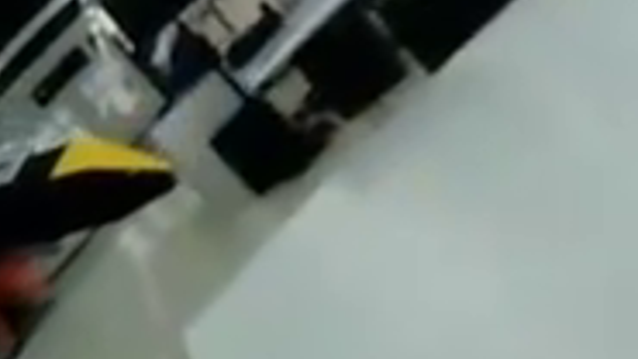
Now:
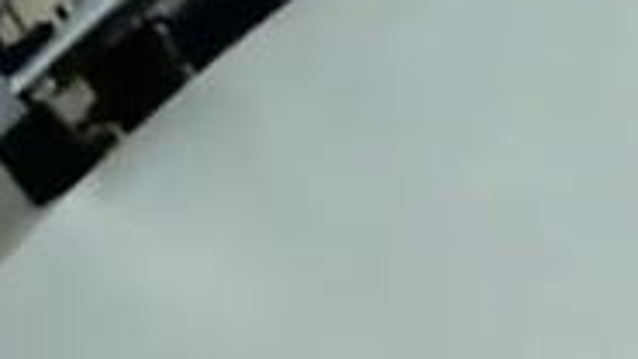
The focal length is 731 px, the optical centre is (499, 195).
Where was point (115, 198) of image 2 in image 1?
[378, 190]
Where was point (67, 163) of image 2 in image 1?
[287, 154]
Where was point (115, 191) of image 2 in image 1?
[377, 183]
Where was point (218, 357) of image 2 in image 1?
out of view
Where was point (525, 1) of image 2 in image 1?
out of view
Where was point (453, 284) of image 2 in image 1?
out of view
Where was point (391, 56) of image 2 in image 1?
out of view
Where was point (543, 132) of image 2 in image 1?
out of view
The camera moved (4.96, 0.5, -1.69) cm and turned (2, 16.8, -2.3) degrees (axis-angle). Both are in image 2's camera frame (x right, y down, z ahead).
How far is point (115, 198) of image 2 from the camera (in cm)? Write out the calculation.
Match in image 1: (378, 190)
Lens distortion: too large to triangulate
Depth ≈ 47.6 cm
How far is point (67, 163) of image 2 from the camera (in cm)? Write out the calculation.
Match in image 1: (287, 154)
Lens distortion: too large to triangulate
Depth ≈ 322.0 cm
